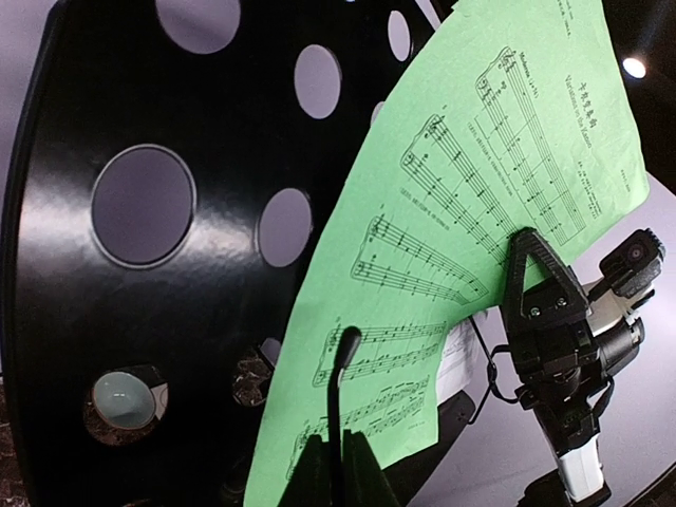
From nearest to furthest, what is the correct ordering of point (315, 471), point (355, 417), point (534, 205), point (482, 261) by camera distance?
point (315, 471) → point (355, 417) → point (534, 205) → point (482, 261)

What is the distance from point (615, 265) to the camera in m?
0.219

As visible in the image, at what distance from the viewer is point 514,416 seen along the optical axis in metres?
0.663

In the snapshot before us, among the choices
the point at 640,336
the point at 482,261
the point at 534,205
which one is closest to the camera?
the point at 534,205

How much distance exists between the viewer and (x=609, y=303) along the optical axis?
222 mm

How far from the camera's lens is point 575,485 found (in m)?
0.328

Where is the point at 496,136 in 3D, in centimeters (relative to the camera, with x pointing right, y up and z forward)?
(7.6, 5.4, 14.7)

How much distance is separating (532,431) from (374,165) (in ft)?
2.573

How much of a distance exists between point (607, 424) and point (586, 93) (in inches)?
28.64

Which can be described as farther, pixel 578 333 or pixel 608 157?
pixel 578 333

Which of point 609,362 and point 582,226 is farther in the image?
point 609,362

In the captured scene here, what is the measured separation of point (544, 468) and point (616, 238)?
51.2 centimetres

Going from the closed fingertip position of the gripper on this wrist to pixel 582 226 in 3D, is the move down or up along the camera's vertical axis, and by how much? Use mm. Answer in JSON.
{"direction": "up", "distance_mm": 74}

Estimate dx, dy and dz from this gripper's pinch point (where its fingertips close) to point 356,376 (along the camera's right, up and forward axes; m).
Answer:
(0.010, -0.001, 0.065)

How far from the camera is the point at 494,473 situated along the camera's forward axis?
0.669 meters

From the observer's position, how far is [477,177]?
160 mm

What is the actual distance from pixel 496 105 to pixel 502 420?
757 millimetres

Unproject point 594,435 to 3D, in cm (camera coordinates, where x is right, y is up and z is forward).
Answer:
(28.9, -19.7, 28.7)

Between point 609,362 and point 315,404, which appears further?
point 609,362

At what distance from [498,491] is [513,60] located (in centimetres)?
88.8

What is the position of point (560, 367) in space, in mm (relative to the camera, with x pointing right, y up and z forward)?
(170, -82, 221)

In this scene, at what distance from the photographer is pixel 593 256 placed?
57.4 cm

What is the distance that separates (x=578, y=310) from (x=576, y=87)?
0.518 ft

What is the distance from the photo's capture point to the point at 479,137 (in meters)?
0.142

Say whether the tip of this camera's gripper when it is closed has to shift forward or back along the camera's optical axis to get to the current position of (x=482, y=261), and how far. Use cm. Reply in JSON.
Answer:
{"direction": "forward", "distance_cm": 12.3}

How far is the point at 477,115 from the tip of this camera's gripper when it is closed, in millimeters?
131

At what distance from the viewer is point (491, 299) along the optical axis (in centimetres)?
25.5
